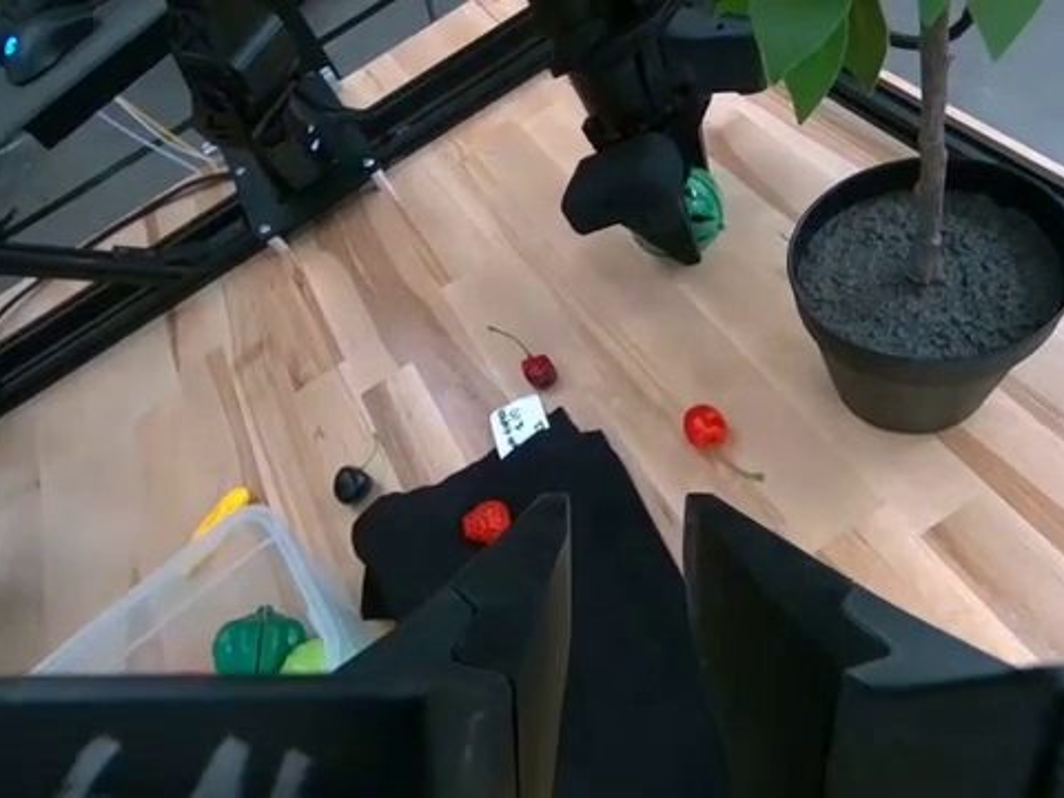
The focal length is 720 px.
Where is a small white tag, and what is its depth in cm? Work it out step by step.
Pixel: (522, 420)
Opposite edges: (495, 437), (541, 406)
Size in pixels = sqrt((541 - 495)**2 + (437 - 406)**2) = 55 px
Real size ~ 3.5 cm
Depth = focal length * real size / size in pixels = 720 * 3.5 / 55 = 45.8 cm
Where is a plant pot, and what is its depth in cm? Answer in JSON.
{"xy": [912, 395], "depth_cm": 33.6}
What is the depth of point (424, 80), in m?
0.681
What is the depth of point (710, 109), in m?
0.566
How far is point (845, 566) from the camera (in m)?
0.356
